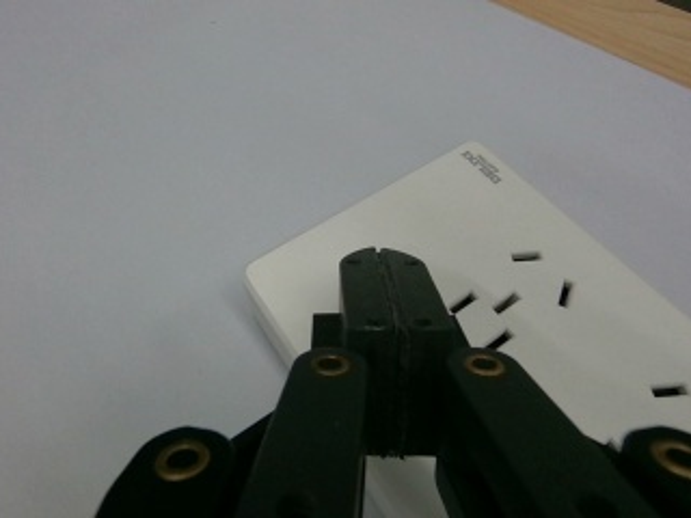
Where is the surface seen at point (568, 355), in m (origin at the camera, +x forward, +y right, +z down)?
(0.111, 0.053, 0.023)

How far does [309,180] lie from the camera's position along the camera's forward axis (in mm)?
175

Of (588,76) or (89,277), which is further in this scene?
(588,76)

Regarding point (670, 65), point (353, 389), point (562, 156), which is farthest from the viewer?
point (670, 65)

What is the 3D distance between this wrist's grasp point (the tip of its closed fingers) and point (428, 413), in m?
0.040

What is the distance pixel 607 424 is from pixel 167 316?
0.400 feet

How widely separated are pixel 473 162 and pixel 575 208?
48 mm

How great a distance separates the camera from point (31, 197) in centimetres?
17.2

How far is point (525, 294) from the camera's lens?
0.120m

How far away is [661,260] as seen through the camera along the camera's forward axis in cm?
15.5

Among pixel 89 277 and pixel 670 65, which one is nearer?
pixel 89 277

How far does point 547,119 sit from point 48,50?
231mm

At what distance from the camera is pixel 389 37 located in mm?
221

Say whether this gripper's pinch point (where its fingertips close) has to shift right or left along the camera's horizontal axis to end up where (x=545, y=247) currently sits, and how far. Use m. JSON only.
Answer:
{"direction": "right", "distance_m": 0.047}

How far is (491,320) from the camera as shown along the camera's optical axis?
0.116 metres

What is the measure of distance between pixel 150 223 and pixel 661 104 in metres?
0.207

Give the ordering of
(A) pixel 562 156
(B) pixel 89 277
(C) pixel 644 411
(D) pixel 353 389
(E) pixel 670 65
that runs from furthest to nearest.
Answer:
(E) pixel 670 65 → (A) pixel 562 156 → (B) pixel 89 277 → (C) pixel 644 411 → (D) pixel 353 389

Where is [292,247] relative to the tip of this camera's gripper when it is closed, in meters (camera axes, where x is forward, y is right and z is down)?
(0.016, -0.021, -0.010)

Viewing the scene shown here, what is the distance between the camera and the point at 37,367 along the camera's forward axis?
13.7 cm

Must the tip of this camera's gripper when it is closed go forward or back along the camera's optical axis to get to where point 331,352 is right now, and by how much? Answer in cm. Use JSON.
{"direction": "back", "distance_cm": 3.9}

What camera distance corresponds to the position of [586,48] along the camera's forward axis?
214mm

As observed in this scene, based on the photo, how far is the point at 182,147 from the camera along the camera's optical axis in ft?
0.606

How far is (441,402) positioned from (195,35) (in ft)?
0.716

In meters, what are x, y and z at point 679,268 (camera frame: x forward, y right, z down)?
(0.153, 0.108, 0.003)

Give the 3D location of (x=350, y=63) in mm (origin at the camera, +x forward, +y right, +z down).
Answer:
(211, 2, -88)

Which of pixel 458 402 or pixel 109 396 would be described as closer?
pixel 458 402

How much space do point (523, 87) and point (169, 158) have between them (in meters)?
0.150
